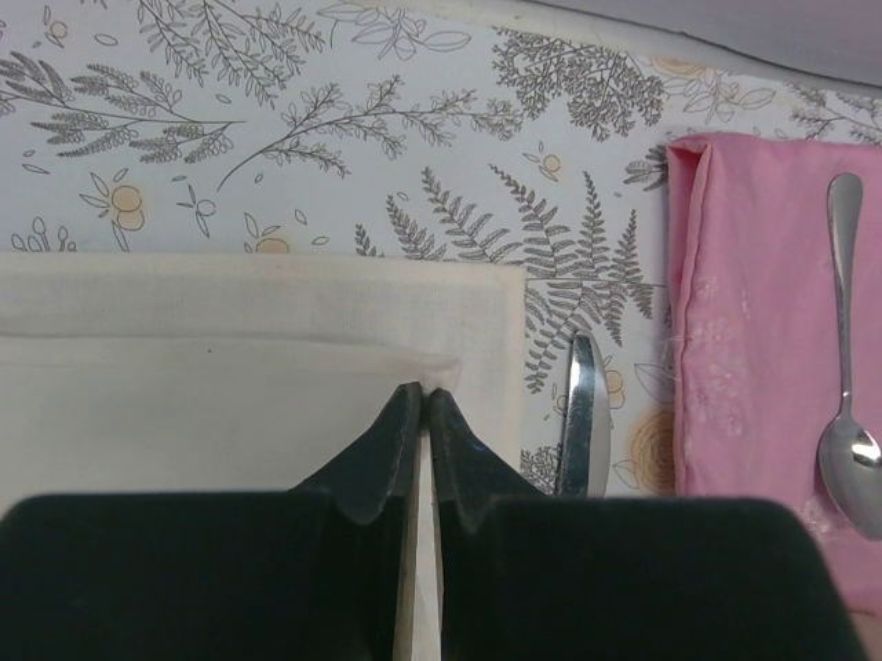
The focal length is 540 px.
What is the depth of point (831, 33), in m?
0.245
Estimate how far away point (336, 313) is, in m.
0.219
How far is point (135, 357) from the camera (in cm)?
20.4
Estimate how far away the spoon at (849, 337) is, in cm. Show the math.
Real size ≈ 16.3 cm
Edges: (849, 174), (849, 522)
Size in pixels = 522 - 174 = 348 px
Depth = focal length * real size / size in pixels = 540 * 16.3 / 348 = 25.3 cm
